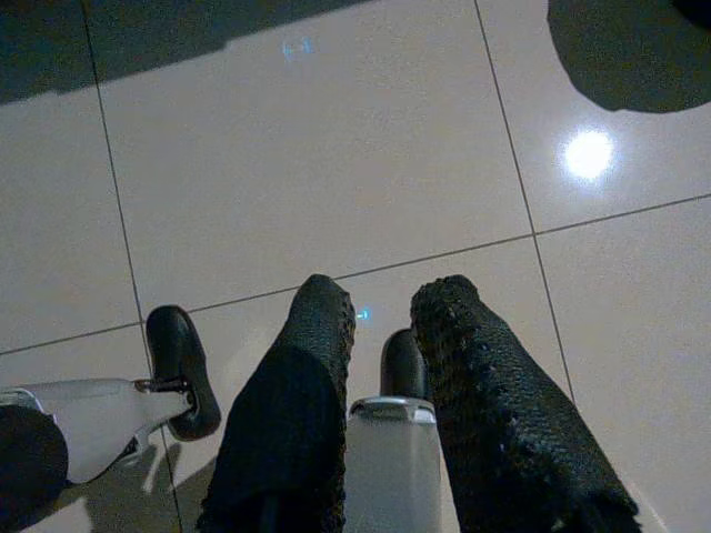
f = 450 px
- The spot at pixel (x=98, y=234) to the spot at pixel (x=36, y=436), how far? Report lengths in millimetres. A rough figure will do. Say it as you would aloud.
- Four hundred thirty-three millimetres.
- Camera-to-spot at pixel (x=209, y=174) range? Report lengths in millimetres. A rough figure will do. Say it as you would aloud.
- Six hundred fifty-two millimetres.
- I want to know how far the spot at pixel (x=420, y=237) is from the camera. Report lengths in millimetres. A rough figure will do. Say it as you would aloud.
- Six hundred twenty millimetres.
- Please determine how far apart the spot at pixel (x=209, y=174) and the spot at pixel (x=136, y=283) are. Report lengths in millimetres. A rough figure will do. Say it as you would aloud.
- One hundred ninety-six millimetres.
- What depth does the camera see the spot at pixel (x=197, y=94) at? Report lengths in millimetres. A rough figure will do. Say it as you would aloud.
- Six hundred fifty-six millimetres.
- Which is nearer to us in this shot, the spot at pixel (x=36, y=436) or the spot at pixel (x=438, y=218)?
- The spot at pixel (x=36, y=436).
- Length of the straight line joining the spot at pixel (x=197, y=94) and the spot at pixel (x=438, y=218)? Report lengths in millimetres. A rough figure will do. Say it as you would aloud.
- Four hundred two millimetres.
